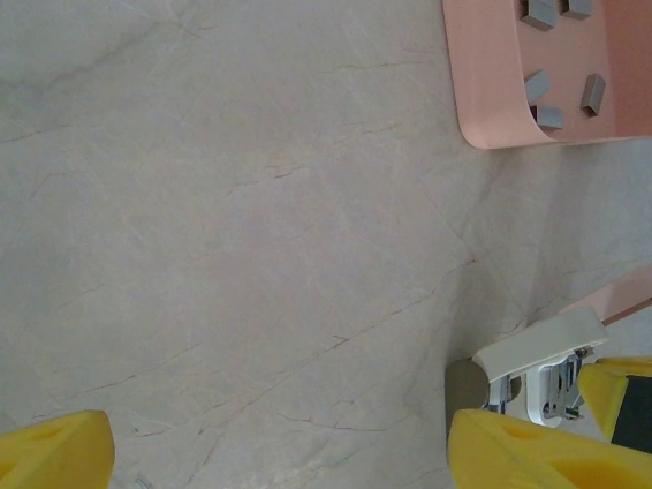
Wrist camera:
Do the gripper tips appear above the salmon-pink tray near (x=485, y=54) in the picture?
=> no
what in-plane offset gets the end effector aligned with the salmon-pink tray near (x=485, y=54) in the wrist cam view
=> right 104mm; up 68mm
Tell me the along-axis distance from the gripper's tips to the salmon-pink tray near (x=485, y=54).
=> roughly 179mm
